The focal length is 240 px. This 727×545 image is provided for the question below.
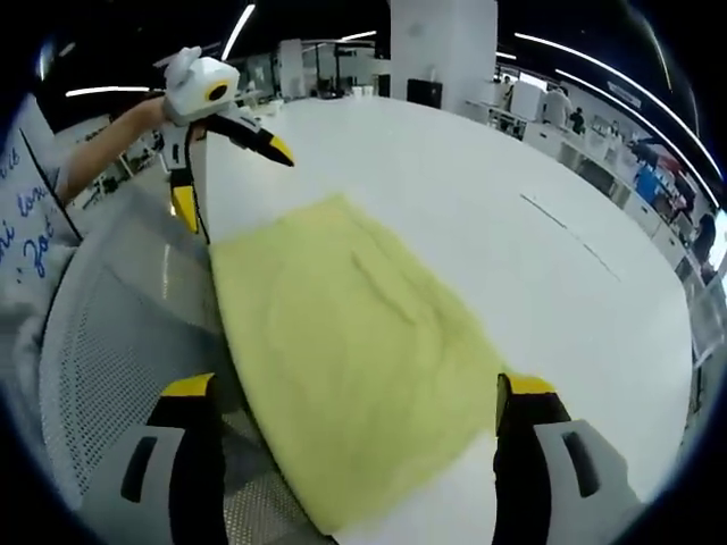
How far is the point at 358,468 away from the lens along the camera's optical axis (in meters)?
0.137

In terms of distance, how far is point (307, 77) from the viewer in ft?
14.252

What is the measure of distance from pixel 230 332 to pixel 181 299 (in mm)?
115

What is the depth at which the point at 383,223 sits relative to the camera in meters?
0.333

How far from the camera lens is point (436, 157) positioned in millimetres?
518

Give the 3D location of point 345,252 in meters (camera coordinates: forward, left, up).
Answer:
(0.289, 0.016, 0.025)

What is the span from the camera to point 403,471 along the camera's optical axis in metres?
0.133

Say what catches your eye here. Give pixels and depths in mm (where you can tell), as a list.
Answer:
- garment (342, 341): 213 mm
- grey mesh chair (114, 341)

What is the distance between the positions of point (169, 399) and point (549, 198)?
0.678 m

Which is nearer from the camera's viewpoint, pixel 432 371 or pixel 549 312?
pixel 432 371

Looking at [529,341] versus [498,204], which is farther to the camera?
[498,204]

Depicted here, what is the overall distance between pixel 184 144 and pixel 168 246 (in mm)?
223

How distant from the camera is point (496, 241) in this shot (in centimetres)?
30.9

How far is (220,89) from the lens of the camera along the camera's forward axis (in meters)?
0.164

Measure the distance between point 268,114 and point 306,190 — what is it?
1021 millimetres

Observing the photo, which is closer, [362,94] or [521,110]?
[362,94]

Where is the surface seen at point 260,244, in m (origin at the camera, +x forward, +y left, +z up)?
(0.304, 0.132, 0.038)

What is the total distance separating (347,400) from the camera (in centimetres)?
17.7
